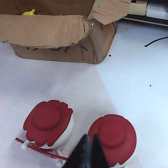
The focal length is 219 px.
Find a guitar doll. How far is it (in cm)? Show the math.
Location: (113, 137)
Edge pixels: (100, 117), (129, 157)
Apparent size = sqrt((129 - 100)^2 + (157 - 117)^2) = 49 px
True size ≈ 6.3 cm
Depth = focal length * true size / apparent size = 219 * 6.3 / 49 = 28.2 cm
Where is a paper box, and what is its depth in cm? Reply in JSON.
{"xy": [47, 31], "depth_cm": 33.9}
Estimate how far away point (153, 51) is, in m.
0.481
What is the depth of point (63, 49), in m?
0.436
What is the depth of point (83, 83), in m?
0.420
